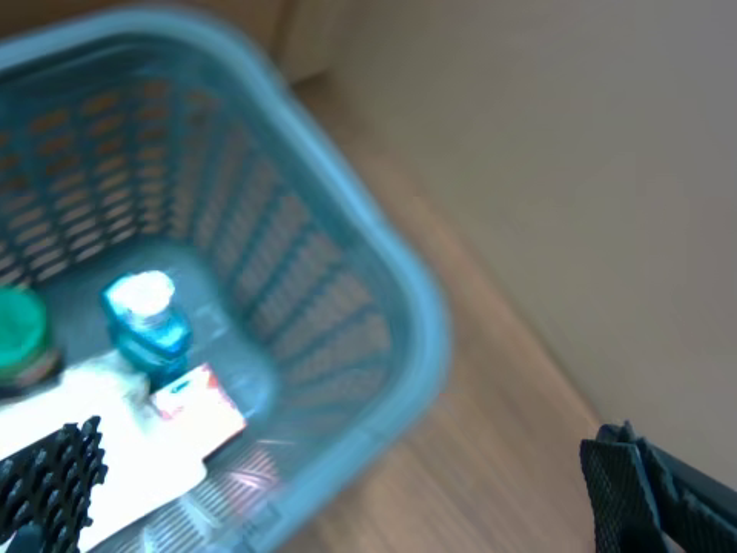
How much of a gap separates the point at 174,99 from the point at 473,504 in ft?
1.707

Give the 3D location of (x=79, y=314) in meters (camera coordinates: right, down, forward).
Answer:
(-0.275, 0.036, 0.456)

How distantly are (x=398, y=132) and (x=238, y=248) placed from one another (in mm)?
356

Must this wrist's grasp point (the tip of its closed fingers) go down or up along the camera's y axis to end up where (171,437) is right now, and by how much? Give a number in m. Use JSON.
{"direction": "down", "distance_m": 0.107}

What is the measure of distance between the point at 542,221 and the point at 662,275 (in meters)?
0.139

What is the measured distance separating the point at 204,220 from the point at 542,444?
0.493 metres

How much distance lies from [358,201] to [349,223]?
0.050 ft

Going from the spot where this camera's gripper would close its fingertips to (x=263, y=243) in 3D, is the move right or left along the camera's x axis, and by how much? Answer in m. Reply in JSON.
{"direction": "left", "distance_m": 0.081}

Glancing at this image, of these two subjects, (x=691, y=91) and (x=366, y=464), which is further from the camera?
(x=691, y=91)

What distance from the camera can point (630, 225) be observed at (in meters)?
0.525

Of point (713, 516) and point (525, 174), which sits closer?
point (713, 516)

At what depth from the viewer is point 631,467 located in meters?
0.082

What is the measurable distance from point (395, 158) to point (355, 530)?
1.588ft

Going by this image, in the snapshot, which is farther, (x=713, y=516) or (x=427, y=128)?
(x=427, y=128)

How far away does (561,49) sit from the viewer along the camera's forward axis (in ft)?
1.598

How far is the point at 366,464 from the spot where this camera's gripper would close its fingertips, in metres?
0.179

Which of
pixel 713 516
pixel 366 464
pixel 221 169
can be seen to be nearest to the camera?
pixel 713 516

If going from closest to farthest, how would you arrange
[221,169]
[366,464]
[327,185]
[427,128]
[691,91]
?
[366,464]
[327,185]
[221,169]
[691,91]
[427,128]

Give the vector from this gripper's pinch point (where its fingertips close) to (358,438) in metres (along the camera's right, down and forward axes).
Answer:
(0.000, 0.051, 0.168)

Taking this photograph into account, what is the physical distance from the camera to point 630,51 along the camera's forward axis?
0.444m

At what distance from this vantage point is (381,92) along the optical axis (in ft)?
2.273

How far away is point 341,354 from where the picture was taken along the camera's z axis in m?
0.384

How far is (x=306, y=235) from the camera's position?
1.184 feet

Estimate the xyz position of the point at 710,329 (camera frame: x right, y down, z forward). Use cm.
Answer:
(34.5, 5.4, 51.9)

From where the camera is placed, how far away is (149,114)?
36.0 centimetres

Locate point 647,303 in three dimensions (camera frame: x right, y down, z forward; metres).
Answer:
(0.303, 0.029, 0.556)

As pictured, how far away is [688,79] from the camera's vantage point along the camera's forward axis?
0.423 metres
